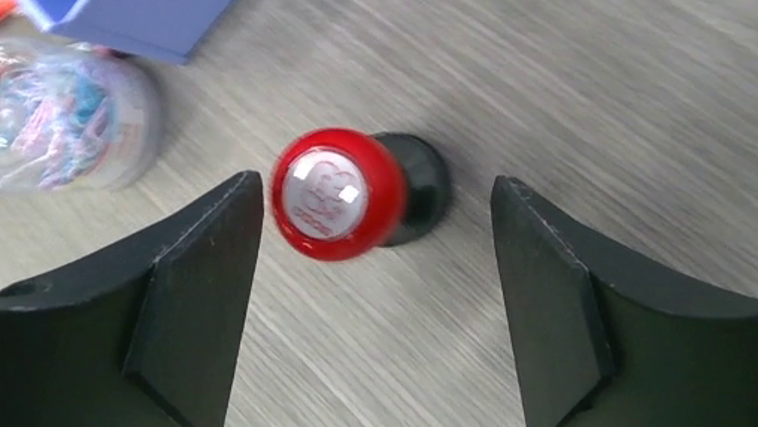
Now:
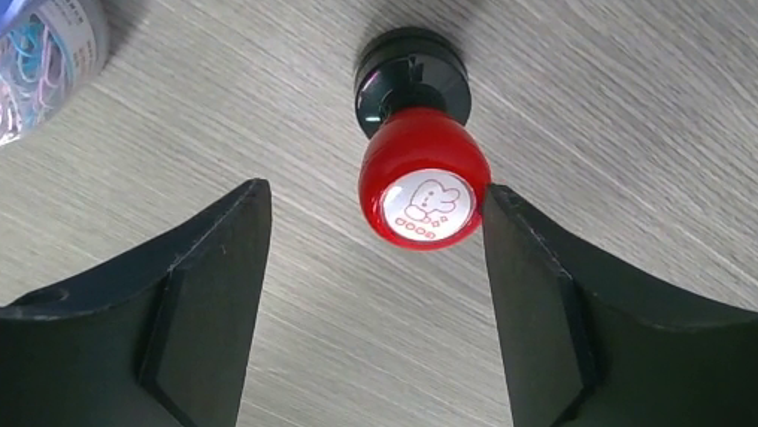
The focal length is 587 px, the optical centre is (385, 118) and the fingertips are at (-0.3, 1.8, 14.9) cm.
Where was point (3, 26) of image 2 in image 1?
[64, 22]
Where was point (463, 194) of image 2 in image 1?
[355, 180]
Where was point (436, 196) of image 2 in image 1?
[329, 180]
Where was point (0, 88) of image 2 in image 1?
[55, 133]
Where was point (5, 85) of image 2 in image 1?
[58, 130]
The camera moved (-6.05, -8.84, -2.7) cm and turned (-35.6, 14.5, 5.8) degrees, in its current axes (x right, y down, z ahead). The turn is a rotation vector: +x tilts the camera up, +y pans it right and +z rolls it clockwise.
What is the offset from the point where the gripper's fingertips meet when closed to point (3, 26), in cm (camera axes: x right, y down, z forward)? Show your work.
In image 1: (64, 22)
Lens distortion: small
Corrected for the turn = (64, 22) rotated by (35.6, -14.5, -5.8) degrees = (-425, -496)
Disparity in y = -496 - 26 = -522 px
Pixels from centre = -496 - 118 = -614 px
Depth = (focal length · move down - pixels from centre · move ahead) / disparity = (587 · (-8.84) - (-614) · (-2.7)) / (-522) = (-5189.08 - 1657.8) / (-522) = -6846.88 / (-522) = 13.1 cm
Right of the camera ≈ -8.7 cm
Down from the camera ≈ -2.1 cm
Offset = (right, down, depth) - fingertips = (-8.7, -2.1, 13.1) - (-0.3, 1.8, 14.9) = (-8.4, -3.9, -1.8) cm
Between the fingers? no
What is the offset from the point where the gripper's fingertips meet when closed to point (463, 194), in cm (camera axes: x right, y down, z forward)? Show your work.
In image 1: (355, 180)
Lens distortion: small
Corrected for the turn = (355, 180) rotated by (35.6, -14.5, -5.8) degrees = (166, -211)
Disparity in y = -211 - 194 = -405 px
Pixels from centre = -211 - 118 = -329 px
Depth = (focal length · move down - pixels from centre · move ahead) / disparity = (587 · (-8.84) - (-329) · (-2.7)) / (-405) = (-5189.08 - 888.3) / (-405) = -6077.38 / (-405) = 15.0 cm
Right of the camera = (x - centre x) · depth / focal length = (463 - 385) · 15.0 / 587 = 2.0 cm
Down from the camera = (y - centre y) · depth / focal length = (194 - 118) · 15.0 / 587 = 1.9 cm
Offset = (right, down, depth) - fingertips = (2.0, 1.9, 15.0) - (-0.3, 1.8, 14.9) = (2.3, 0.1, 0.1) cm
Between the fingers? maybe
